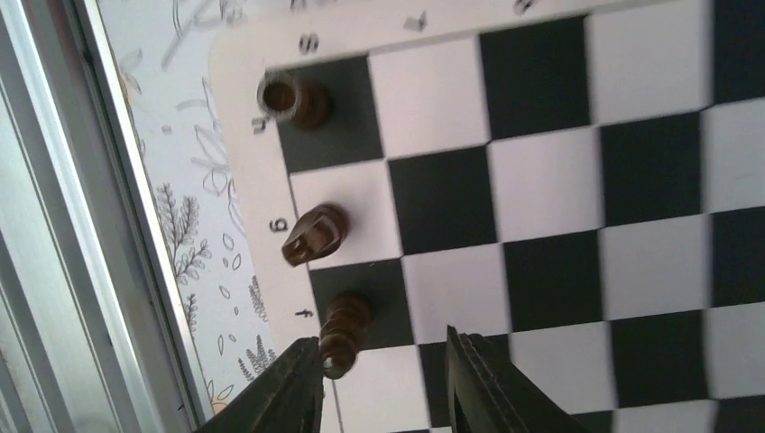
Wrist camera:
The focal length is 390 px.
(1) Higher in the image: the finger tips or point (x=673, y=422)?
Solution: The finger tips.
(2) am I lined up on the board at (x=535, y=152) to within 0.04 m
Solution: No.
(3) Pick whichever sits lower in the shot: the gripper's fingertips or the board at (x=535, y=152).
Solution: The gripper's fingertips.
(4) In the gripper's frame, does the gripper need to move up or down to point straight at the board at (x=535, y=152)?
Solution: Up.
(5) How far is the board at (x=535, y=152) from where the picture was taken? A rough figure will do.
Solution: 0.14 m.
